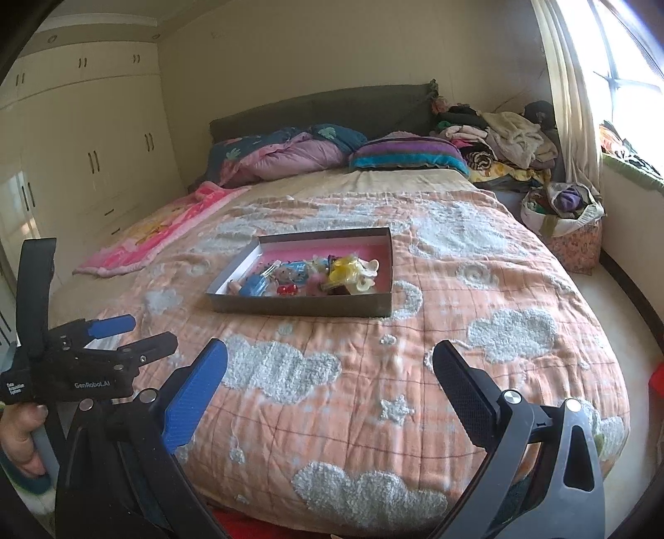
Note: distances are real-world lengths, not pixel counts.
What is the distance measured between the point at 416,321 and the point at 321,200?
622mm

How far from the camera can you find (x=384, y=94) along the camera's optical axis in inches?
68.69

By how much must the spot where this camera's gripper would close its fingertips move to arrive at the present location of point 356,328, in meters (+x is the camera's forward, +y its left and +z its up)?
(0.203, -0.034, -0.039)

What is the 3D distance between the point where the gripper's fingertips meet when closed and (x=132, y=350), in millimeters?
137

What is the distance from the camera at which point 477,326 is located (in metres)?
0.293

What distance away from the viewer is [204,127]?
2245mm

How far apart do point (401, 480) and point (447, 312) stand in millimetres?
226

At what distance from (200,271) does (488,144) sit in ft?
5.852

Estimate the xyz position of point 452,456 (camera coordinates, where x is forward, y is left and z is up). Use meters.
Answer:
(0.172, -0.115, -0.174)

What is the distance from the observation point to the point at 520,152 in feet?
3.826

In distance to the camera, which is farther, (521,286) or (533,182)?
(533,182)

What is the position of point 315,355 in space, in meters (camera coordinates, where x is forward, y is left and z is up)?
(0.308, 0.018, -0.105)

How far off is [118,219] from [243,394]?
8.512 ft

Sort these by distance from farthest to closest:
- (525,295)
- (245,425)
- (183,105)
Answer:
(183,105) → (525,295) → (245,425)

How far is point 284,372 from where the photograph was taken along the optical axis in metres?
0.293

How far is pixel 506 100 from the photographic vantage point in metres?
1.459

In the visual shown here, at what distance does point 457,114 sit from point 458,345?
189.9 centimetres

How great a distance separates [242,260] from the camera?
1.678 feet

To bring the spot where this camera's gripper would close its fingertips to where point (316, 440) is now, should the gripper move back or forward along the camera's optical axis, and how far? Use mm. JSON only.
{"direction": "forward", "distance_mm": 85}

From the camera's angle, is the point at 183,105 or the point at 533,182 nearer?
the point at 533,182

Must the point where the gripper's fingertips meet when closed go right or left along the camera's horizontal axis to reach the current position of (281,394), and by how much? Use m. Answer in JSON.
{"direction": "left", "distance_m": 0.057}

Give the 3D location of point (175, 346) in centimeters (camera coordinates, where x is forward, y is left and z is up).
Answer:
(16.9, 12.3, -5.9)

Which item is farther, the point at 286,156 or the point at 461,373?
the point at 286,156

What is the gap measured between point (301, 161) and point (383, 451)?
4.826 feet

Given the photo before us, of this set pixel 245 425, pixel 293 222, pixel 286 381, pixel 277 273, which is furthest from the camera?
pixel 293 222

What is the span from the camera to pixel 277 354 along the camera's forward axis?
319 millimetres

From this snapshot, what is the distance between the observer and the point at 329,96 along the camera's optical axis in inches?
73.45
